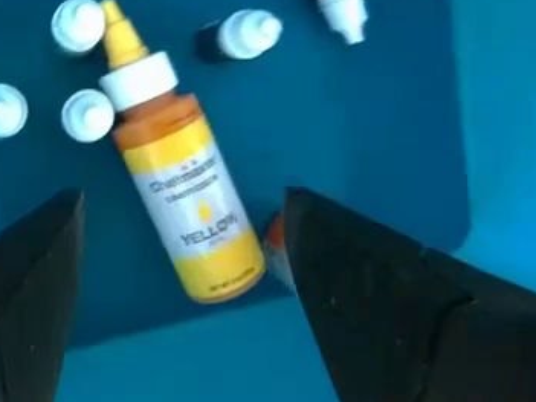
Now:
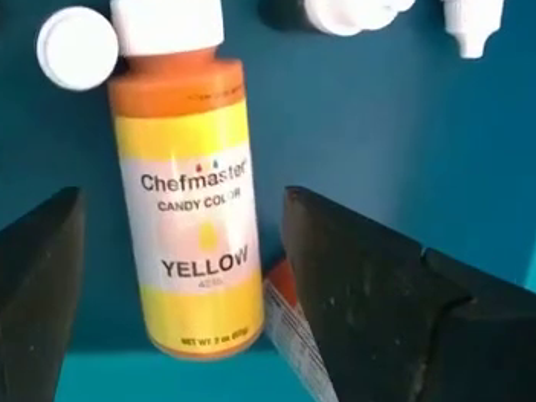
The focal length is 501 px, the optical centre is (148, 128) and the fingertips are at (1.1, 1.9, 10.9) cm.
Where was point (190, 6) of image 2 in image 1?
[150, 68]
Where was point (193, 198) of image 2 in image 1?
[186, 188]
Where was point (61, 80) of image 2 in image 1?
[82, 137]
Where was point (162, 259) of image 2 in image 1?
[179, 235]
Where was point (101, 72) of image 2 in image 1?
[106, 126]
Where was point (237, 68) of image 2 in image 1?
[192, 97]
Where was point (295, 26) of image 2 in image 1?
[222, 59]
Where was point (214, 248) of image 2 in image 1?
[211, 217]
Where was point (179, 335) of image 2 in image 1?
[206, 285]
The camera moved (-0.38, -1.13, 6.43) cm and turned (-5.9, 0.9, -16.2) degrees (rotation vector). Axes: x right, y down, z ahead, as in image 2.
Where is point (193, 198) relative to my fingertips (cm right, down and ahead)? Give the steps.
Same point in image 1: (186, 188)
Lens distortion: small
Without the rotation = (186, 188) rotated by (5.9, -0.9, 16.2) degrees = (167, 144)
Disparity in y = 144 - 198 = -54 px
Pixels from centre = 144 - 128 = 16 px
Depth = (focal length · move down - pixels from centre · move ahead) / disparity = (501 · (-1.13) - 16 · 6.43) / (-54) = (-566.13 - 102.88) / (-54) = -669.01 / (-54) = 12.4 cm
Right of the camera = (x - centre x) · depth / focal length = (193 - 148) · 12.4 / 501 = 1.1 cm
Down from the camera = (y - centre y) · depth / focal length = (198 - 128) · 12.4 / 501 = 1.7 cm
From the fingertips = (right, down, depth) - fingertips = (1.1, 1.7, 12.4) - (1.1, 1.9, 10.9) = (0.0, -0.2, 1.5) cm
If I closed now, would that point be between the fingertips? maybe
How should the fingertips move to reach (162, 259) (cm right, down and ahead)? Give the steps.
Same point in image 1: (179, 235)
Lens distortion: small
Without the rotation = (179, 235) rotated by (5.9, -0.9, 16.2) degrees = (147, 186)
Disparity in y = 186 - 259 = -73 px
Pixels from centre = 186 - 128 = 58 px
Depth = (focal length · move down - pixels from centre · move ahead) / disparity = (501 · (-1.13) - 58 · 6.43) / (-73) = (-566.13 - 372.94) / (-73) = -939.07 / (-73) = 12.9 cm
Right of the camera = (x - centre x) · depth / focal length = (162 - 148) · 12.9 / 501 = 0.4 cm
Down from the camera = (y - centre y) · depth / focal length = (259 - 128) · 12.9 / 501 = 3.4 cm
From the fingertips = (right, down, depth) - fingertips = (0.4, 3.4, 12.9) - (1.1, 1.9, 10.9) = (-0.7, 1.5, 2.0) cm
If I closed now, would that point be between the fingertips? no
